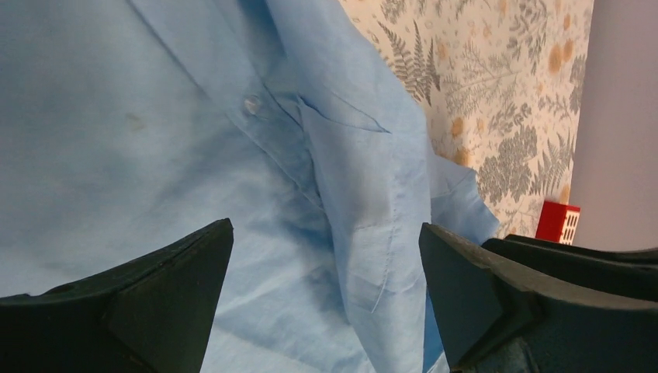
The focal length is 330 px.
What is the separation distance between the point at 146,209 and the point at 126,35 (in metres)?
0.094

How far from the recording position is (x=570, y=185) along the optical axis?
23.56 inches

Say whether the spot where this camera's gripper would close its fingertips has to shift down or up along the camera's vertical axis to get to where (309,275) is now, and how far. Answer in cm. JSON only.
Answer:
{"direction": "down", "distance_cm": 5.0}

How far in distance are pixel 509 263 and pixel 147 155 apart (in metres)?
0.185

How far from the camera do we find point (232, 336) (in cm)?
24.0

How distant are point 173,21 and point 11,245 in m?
0.140

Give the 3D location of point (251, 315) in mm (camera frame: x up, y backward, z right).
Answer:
(-92, -246, -58)

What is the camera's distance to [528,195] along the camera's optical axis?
48.7 cm

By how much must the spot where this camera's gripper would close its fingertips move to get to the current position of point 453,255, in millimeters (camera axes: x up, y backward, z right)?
(-3, 39, 43)

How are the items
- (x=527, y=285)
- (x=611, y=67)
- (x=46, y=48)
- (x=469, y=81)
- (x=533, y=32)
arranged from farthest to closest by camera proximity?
(x=611, y=67)
(x=533, y=32)
(x=469, y=81)
(x=46, y=48)
(x=527, y=285)

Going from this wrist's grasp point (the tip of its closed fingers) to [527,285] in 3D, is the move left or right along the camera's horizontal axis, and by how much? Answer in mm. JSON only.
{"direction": "right", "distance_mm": 49}

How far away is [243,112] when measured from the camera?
0.216m

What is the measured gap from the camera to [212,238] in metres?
0.127

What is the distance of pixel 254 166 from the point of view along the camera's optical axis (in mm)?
227

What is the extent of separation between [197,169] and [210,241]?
0.310ft

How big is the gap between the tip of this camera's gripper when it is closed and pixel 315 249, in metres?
0.125

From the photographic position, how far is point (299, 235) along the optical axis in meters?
0.258

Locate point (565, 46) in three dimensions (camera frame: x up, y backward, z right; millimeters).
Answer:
(205, -469, 334)

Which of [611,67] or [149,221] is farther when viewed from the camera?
[611,67]

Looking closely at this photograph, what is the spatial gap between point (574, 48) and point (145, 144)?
1.918 feet

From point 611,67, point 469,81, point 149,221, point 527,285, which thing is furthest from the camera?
point 611,67

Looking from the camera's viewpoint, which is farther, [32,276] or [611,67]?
[611,67]

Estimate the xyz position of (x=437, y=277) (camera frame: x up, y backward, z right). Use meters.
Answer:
(-0.033, -0.127, 0.041)

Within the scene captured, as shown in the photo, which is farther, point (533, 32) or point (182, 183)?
point (533, 32)

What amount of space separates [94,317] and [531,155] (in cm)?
53.0

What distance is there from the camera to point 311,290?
0.275m

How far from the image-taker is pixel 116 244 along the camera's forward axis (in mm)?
187
